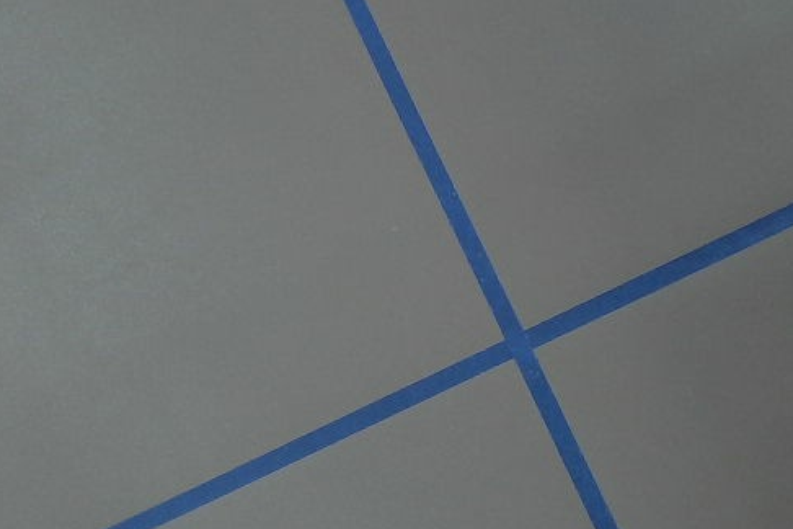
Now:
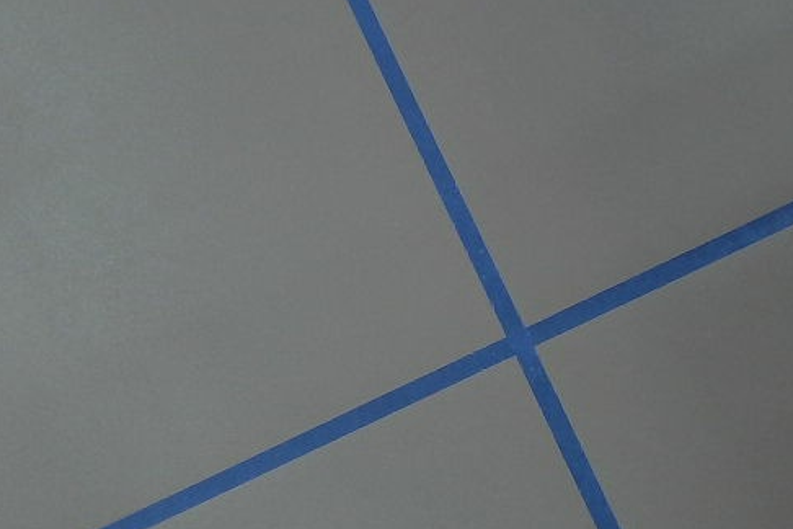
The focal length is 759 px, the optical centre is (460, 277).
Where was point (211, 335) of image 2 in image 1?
[211, 339]
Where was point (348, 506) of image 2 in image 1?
[348, 509]
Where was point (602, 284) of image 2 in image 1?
[601, 287]
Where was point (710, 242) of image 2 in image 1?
[708, 245]
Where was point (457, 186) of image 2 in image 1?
[456, 190]
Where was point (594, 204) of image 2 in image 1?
[592, 208]
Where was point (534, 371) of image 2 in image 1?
[533, 374]
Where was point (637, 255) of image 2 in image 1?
[635, 258]
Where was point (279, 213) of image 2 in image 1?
[279, 216]
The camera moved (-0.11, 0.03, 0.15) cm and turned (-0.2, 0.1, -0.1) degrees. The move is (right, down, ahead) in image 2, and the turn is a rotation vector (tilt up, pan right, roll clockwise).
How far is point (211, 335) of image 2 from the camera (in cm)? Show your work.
Match in image 1: (211, 339)
Lens distortion: small
Corrected for the turn = (211, 339) rotated by (0.2, -0.1, 0.1) degrees = (209, 336)
Shift in x = 209 − 211 = -2 px, too small to triangulate
Depth by eye ≈ 39.1 cm
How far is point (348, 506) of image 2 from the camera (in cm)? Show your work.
Match in image 1: (348, 509)
Lens distortion: small
Corrected for the turn = (348, 509) rotated by (0.2, -0.1, 0.1) degrees = (346, 506)
Shift in x = 346 − 348 = -2 px, too small to triangulate
Depth by eye ≈ 37.7 cm
